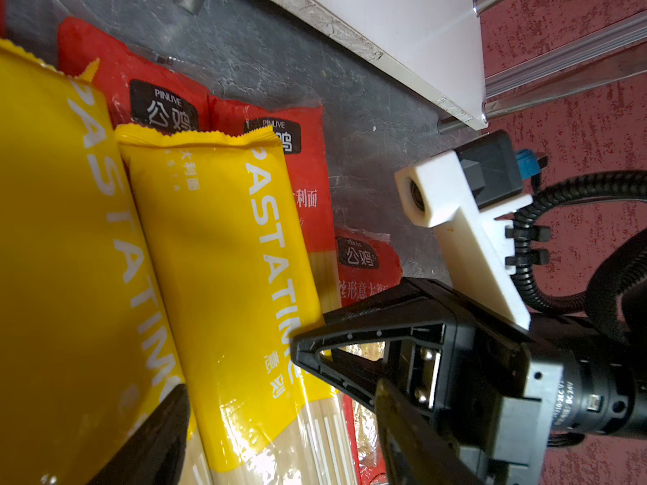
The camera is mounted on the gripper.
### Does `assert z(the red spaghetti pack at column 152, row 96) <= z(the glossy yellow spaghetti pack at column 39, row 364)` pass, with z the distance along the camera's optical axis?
No

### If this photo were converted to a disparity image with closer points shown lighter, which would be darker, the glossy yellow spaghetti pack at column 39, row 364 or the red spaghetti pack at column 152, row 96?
The red spaghetti pack

